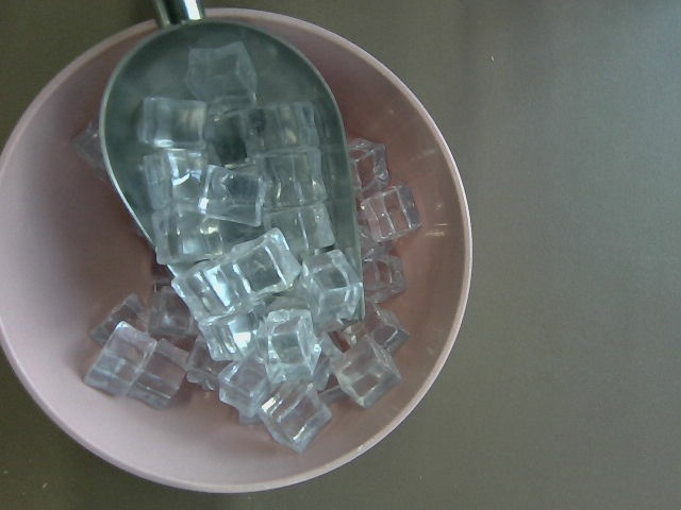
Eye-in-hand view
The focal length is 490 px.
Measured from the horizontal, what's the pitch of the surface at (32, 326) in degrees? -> 80
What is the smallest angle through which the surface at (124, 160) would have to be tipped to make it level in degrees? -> 54
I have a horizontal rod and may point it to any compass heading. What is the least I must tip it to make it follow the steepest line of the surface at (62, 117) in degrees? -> 80
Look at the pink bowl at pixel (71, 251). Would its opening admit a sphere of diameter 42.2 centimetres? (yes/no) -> No.
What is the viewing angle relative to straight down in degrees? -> 4
